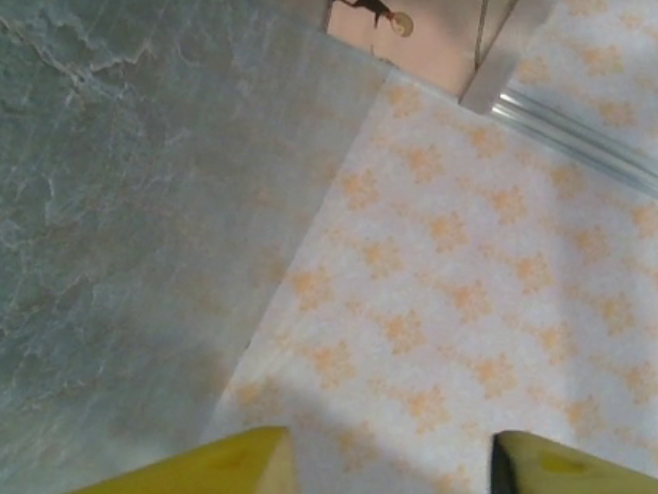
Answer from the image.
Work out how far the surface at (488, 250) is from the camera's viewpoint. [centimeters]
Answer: 78.2 centimeters.
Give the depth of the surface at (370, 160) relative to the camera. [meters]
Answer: 0.805 meters.
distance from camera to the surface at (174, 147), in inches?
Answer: 6.9 inches.
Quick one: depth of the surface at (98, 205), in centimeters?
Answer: 14.9 centimeters.
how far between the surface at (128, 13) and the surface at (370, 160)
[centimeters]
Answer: 69.5 centimeters.
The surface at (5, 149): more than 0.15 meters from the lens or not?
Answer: No.
